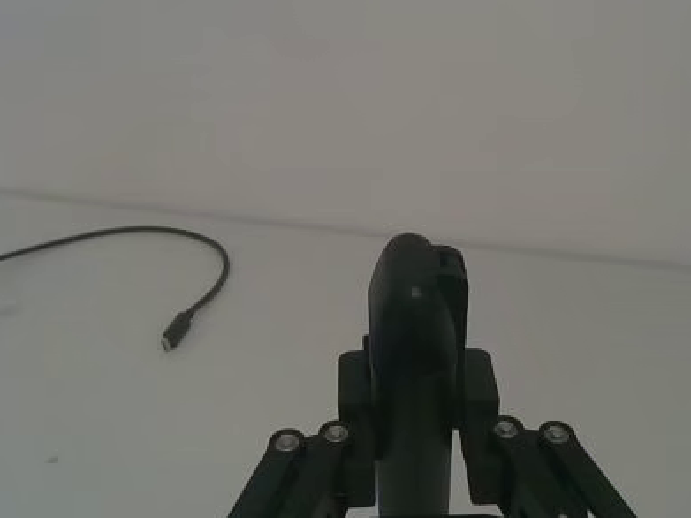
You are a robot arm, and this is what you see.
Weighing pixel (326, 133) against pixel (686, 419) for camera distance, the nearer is pixel (686, 419).
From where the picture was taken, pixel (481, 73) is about 550mm away.
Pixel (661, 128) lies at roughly 531mm from the camera.
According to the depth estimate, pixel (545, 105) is 548mm from the camera.
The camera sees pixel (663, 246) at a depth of 585mm.
